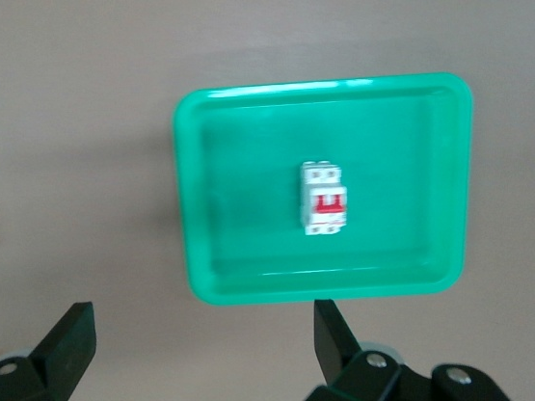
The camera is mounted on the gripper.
Measure how far the green tray at <396, 131> sits above or below the gripper's centerline in the wrist view.
a. down by 0.074 m
b. up by 0.074 m
b
How far is the green tray at <396, 131> in front of your fingers, counting only the direction they point?
a. 0.149 m
b. 0.550 m
c. 0.286 m
d. 1.055 m
c
does the gripper need to shift left to line up with the green tray at <396, 131>
a. Yes
b. No
b
